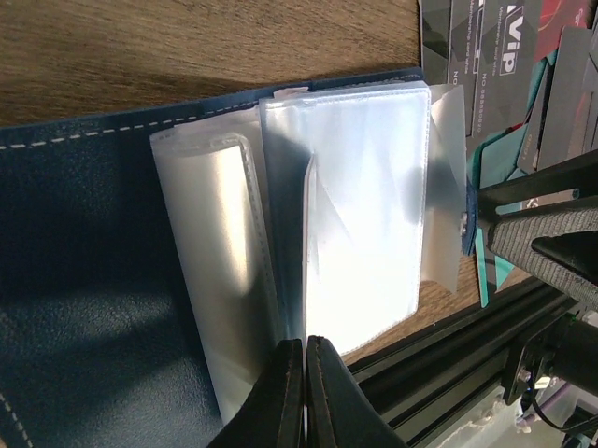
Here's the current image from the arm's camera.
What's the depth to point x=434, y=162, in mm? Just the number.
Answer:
143
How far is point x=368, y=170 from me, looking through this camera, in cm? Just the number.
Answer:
12.3
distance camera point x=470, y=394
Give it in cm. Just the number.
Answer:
28.8
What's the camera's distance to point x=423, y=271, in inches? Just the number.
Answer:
6.9
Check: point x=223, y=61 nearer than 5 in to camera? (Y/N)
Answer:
Y.
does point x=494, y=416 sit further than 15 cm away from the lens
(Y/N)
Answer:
Y.
